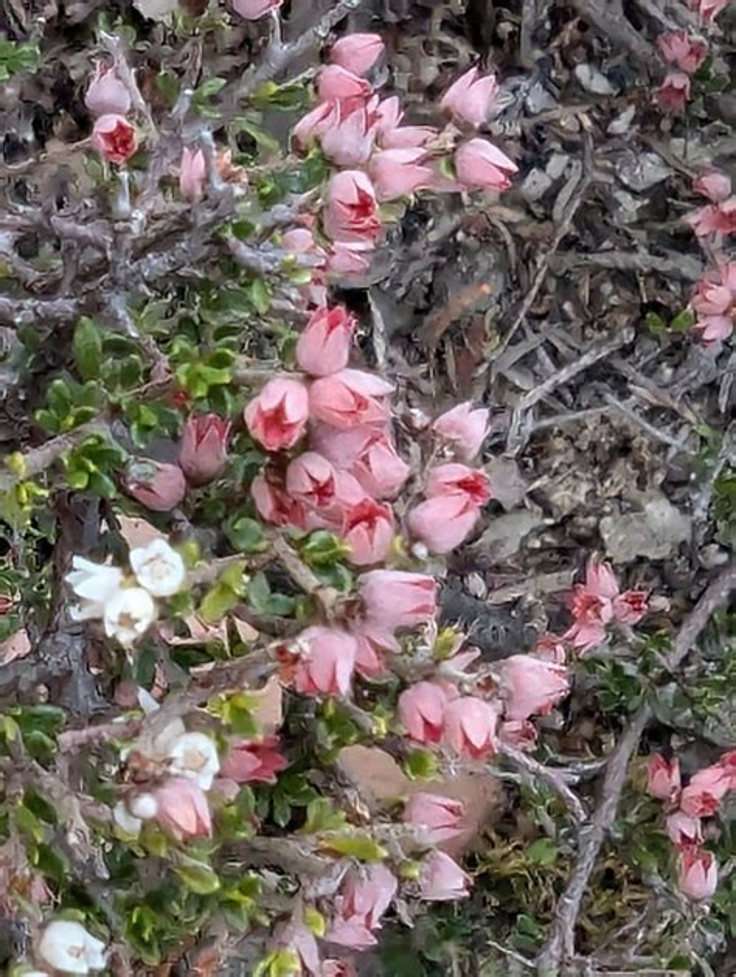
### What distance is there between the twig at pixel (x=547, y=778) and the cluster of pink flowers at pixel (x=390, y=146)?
I get 7.3 cm.

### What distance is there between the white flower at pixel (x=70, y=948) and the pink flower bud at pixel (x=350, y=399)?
I get 5.9 cm.

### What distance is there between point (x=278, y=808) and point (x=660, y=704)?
I get 8.5 cm.

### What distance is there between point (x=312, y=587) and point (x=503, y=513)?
I get 14.4 cm.

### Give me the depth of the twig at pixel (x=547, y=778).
It's 27.0 cm away.

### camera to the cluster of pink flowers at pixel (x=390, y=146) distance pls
I'd say 25.9 cm.

